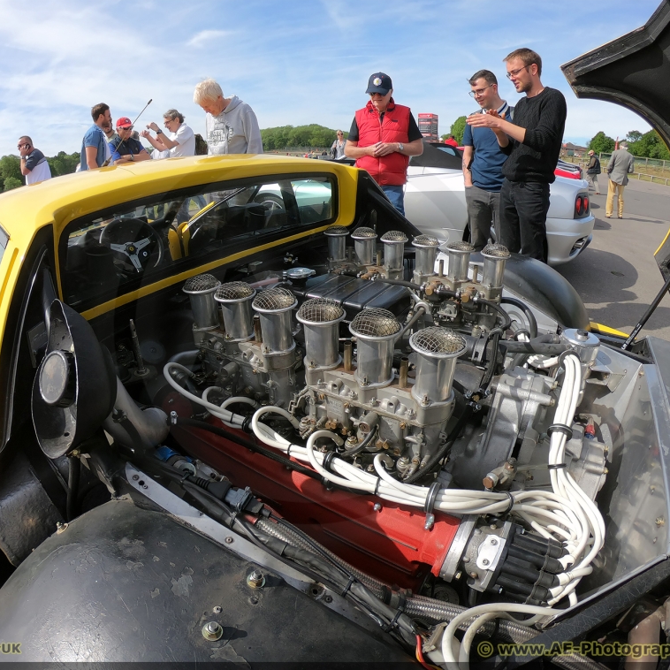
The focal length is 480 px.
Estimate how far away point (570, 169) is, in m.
6.760
